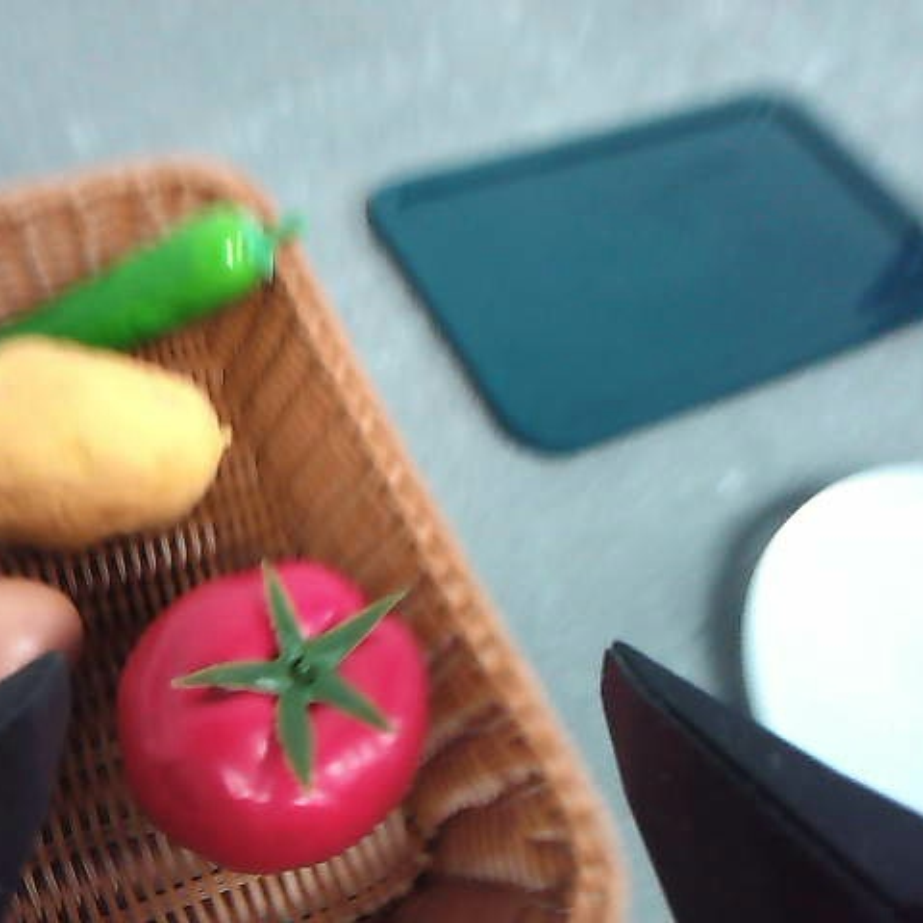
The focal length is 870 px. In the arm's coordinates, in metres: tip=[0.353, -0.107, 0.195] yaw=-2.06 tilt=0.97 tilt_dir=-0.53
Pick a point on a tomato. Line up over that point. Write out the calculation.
Tomato: at (274, 716)
Spot straight below the gripper: (323, 835)
Error right in the picture ≈ -0.013 m
Error up in the picture ≈ 0.024 m
Picture right, in the arm's axes = (cos(yaw), sin(yaw)) = (cos(-2.06), sin(-2.06)) = (-0.470, -0.883)
Picture up, in the arm's axes = (-sin(yaw), cos(yaw)) = (0.883, -0.470)
Move = error right * picture right + error up * picture up = -0.013 * (-0.470, -0.883) + 0.024 * (0.883, -0.470) = (0.027, 0.000) m
Target = tip + move = (0.353, -0.107) + (0.027, 0.000) = (0.380, -0.107) m
Distance to move = sqrt(0.027^2 + 0.000^2) = 0.027 m
Lined up before the move (within 0.02 m)? 0.027 >= 0.02, so no
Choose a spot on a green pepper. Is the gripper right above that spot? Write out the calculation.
Green pepper: at (124, 299)
Spot straight below the gripper: (323, 835)
Error right in the picture ≈ -0.069 m
Error up in the picture ≈ 0.174 m
Picture right, in the arm's axes = (cos(yaw), sin(yaw)) = (cos(-2.06), sin(-2.06)) = (-0.470, -0.883)
Picture up, in the arm's axes = (-sin(yaw), cos(yaw)) = (0.883, -0.470)
Move = error right * picture right + error up * picture up = -0.069 * (-0.470, -0.883) + 0.174 * (0.883, -0.470) = (0.186, -0.021) m
Target = tip + move = (0.353, -0.107) + (0.186, -0.021) = (0.539, -0.128) m
Distance to move = sqrt(0.186^2 + (-0.021)^2) = 0.187 m
Lined up (within 0.02 m)? 0.187 >= 0.02, so no
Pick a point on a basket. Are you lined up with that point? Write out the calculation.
Basket: at (345, 443)
Spot straight below the gripper: (323, 835)
Error right in the picture ≈ 0.006 m
Error up in the picture ≈ 0.118 m
Picture right, in the arm's axes = (cos(yaw), sin(yaw)) = (cos(-2.06), sin(-2.06)) = (-0.470, -0.883)
Picture up, in the arm's axes = (-sin(yaw), cos(yaw)) = (0.883, -0.470)
Move = error right * picture right + error up * picture up = 0.006 * (-0.470, -0.883) + 0.118 * (0.883, -0.470) = (0.101, -0.061) m
Target = tip + move = (0.353, -0.107) + (0.101, -0.061) = (0.454, -0.168) m
Distance to move = sqrt(0.101^2 + (-0.061)^2) = 0.118 m
Lined up (within 0.02 m)? 0.118 >= 0.02, so no
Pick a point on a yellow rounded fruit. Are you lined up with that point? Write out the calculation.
Yellow rounded fruit: at (56, 439)
Spot straight below the gripper: (323, 835)
Error right in the picture ≈ -0.078 m
Error up in the picture ≈ 0.106 m
Picture right, in the arm's axes = (cos(yaw), sin(yaw)) = (cos(-2.06), sin(-2.06)) = (-0.470, -0.883)
Picture up, in the arm's axes = (-sin(yaw), cos(yaw)) = (0.883, -0.470)
Move = error right * picture right + error up * picture up = -0.078 * (-0.470, -0.883) + 0.106 * (0.883, -0.470) = (0.130, 0.019) m
Target = tip + move = (0.353, -0.107) + (0.130, 0.019) = (0.483, -0.088) m
Distance to move = sqrt(0.130^2 + 0.019^2) = 0.131 m
Lined up (within 0.02 m)? 0.131 >= 0.02, so no
